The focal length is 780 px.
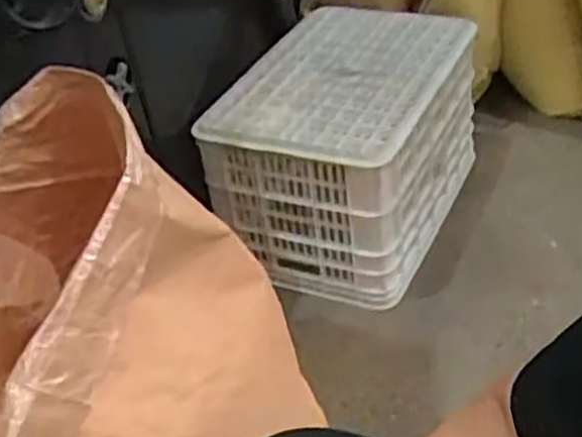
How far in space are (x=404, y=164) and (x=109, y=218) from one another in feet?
2.341

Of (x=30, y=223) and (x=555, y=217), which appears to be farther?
(x=555, y=217)

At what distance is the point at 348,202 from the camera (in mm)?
1196

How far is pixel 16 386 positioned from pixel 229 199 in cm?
74.7

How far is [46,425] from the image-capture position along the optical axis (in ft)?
1.997

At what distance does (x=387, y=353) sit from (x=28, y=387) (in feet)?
2.386

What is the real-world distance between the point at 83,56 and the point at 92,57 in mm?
33

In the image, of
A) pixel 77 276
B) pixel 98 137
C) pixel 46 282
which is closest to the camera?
pixel 77 276

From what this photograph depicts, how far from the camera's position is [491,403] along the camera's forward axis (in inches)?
16.26

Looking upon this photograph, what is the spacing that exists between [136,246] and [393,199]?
65.0cm

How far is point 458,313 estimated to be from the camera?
4.254 ft

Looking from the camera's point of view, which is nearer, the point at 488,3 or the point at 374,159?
the point at 374,159

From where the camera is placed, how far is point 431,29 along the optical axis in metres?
1.392

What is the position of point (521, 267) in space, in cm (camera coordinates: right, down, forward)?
(40.7, 8.7, 135.6)

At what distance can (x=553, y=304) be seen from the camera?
1278 mm

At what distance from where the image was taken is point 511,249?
1388 millimetres

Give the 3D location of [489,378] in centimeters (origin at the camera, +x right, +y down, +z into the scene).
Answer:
(31.0, 25.0, 119.3)

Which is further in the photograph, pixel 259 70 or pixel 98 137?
pixel 259 70

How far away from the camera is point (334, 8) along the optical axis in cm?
148.2

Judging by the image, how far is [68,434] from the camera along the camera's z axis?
62.0 cm

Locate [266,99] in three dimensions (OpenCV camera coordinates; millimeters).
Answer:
(-38, -191, 1272)

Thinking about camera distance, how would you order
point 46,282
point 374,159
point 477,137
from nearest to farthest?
point 46,282
point 374,159
point 477,137

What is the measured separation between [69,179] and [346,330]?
1.950 ft
